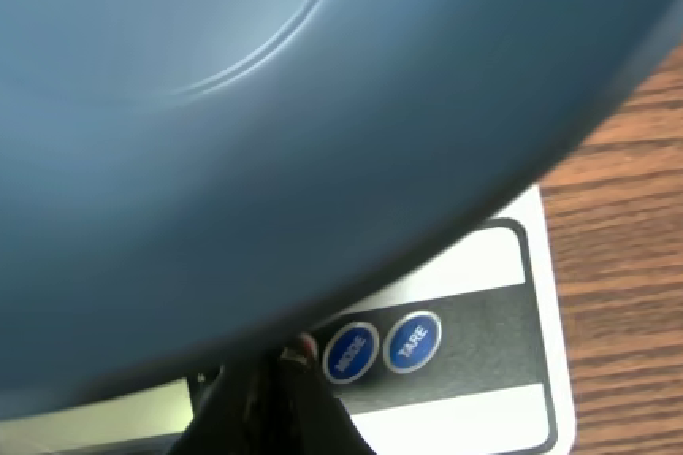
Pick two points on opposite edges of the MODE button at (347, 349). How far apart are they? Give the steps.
Actual size ≈ 1.1 cm
Opposite edges: (334, 336), (366, 368)
Size in pixels = √((366 − 334)² + (368 − 336)²) = 45 px
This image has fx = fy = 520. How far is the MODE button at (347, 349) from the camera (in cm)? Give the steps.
Depth = focal length × actual size / size in pixels = 520 × 1.1 / 45 = 12.7 cm
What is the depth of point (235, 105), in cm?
10.9
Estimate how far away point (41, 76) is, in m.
0.114
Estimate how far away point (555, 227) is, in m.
0.135
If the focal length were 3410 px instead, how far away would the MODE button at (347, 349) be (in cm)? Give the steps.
Depth = focal length × actual size / size in pixels = 3410 × 1.1 / 45 = 83.4 cm
